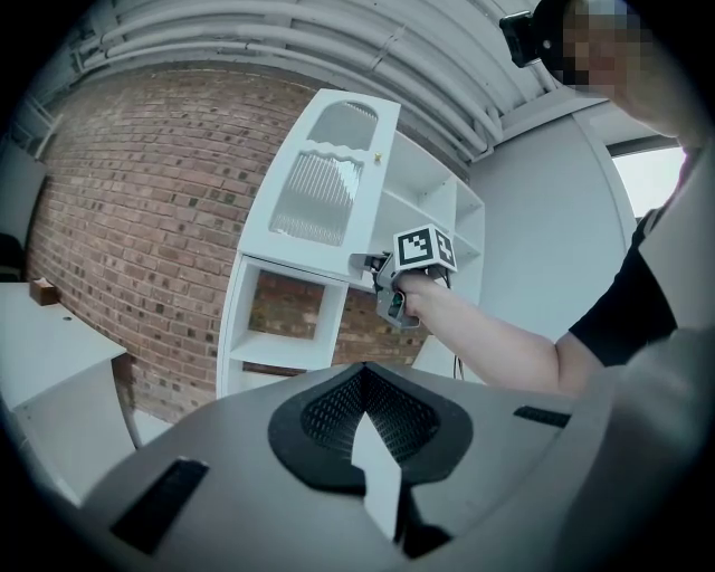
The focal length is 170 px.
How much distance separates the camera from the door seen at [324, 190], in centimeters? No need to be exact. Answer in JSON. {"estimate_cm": 42}
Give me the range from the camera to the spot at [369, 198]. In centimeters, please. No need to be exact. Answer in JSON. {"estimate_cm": 45}
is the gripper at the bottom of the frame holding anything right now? No, its jaws look empty.
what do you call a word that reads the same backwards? a palindrome
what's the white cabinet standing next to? a brick wall
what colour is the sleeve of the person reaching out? The sleeve is black.
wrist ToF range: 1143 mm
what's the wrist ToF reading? 1143 mm
